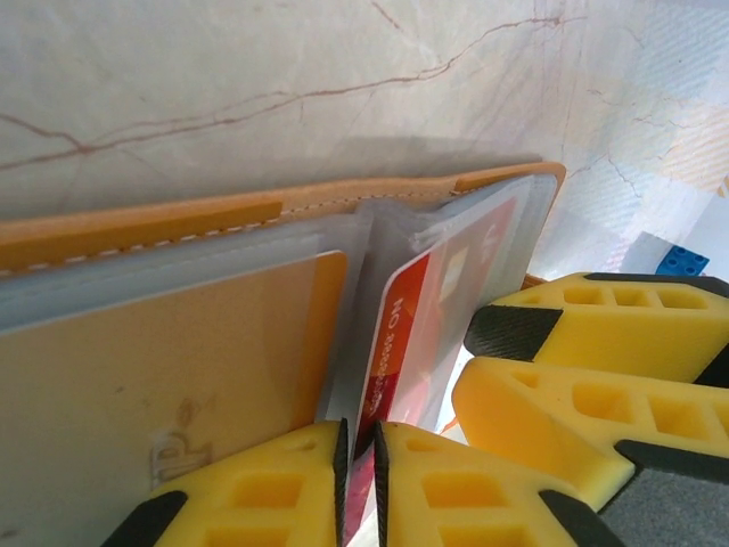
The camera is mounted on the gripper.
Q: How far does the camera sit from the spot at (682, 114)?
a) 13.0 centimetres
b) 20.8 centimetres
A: b
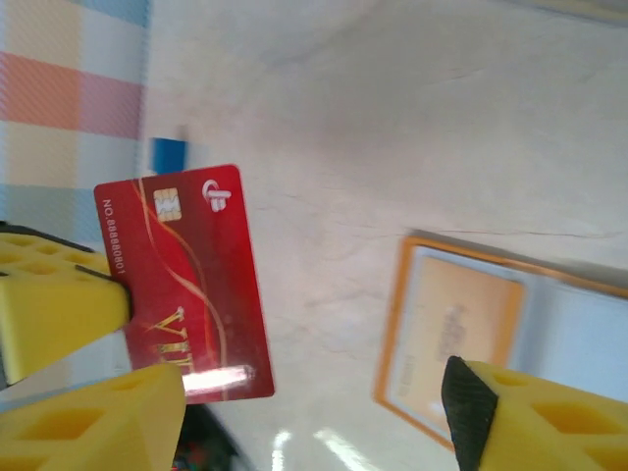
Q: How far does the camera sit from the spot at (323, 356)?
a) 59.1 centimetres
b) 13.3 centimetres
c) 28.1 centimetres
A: c
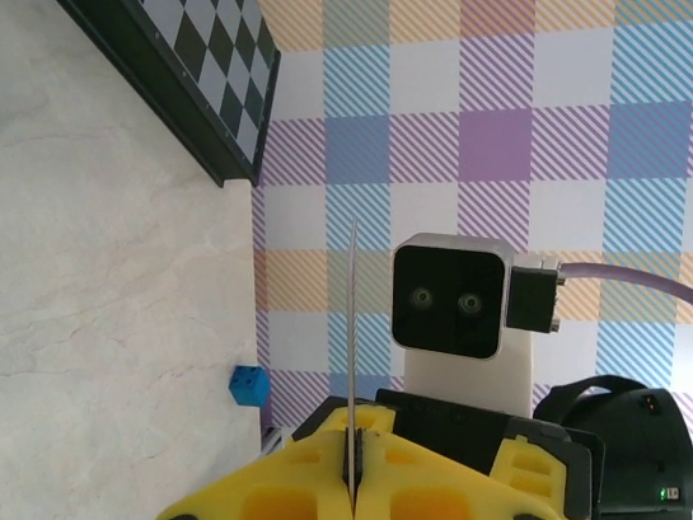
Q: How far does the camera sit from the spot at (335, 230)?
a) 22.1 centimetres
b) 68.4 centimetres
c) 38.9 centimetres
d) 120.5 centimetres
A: b
